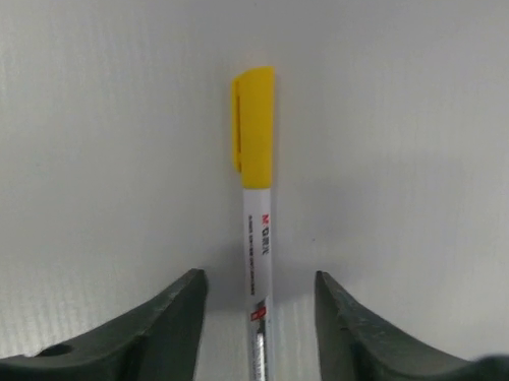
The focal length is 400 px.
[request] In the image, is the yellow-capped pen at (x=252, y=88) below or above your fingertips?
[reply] Above.
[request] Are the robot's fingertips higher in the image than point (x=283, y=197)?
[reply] No.
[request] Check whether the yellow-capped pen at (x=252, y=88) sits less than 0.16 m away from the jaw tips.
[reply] Yes.
